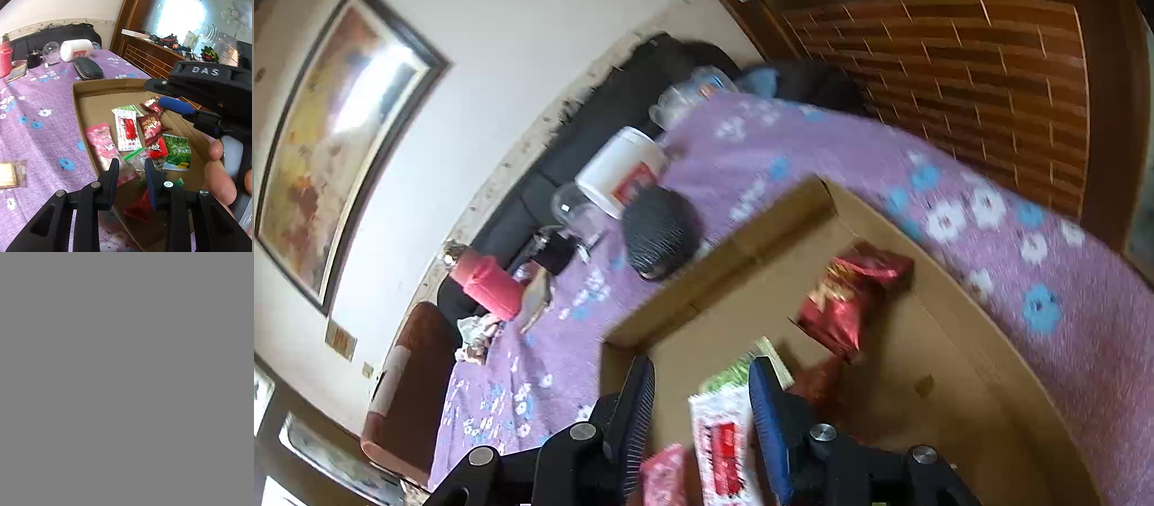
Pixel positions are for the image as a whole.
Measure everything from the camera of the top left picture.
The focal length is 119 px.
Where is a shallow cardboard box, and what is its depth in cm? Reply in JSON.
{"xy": [94, 101], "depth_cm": 24.0}
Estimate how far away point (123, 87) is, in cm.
27.7
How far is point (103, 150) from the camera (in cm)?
15.1
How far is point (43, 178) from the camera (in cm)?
11.7
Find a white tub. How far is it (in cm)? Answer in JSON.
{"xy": [76, 49], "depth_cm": 31.8}
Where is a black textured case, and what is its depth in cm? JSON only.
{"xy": [88, 68], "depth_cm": 27.2}
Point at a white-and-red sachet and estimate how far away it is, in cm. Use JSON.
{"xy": [128, 132], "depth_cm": 18.6}
